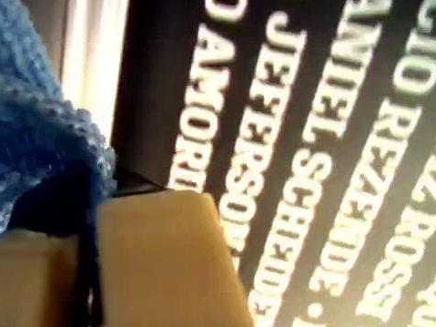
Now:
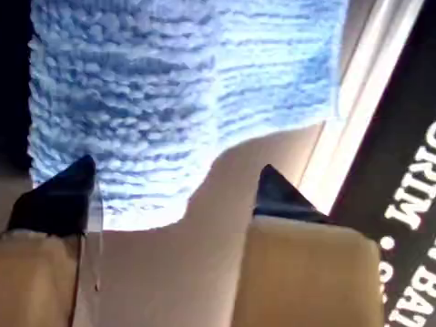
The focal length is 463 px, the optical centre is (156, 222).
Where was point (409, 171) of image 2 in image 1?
[173, 162]
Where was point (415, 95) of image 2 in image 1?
[158, 83]
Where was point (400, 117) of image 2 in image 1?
[150, 108]
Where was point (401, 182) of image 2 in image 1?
[169, 174]
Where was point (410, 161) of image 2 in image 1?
[171, 151]
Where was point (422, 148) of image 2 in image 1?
[179, 137]
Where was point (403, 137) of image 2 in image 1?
[159, 128]
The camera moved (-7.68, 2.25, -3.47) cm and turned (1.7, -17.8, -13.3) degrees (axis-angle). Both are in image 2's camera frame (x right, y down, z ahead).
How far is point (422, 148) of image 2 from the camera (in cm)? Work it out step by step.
Same point in image 1: (179, 137)
Lens distortion: too large to triangulate
Depth ≈ 37.2 cm
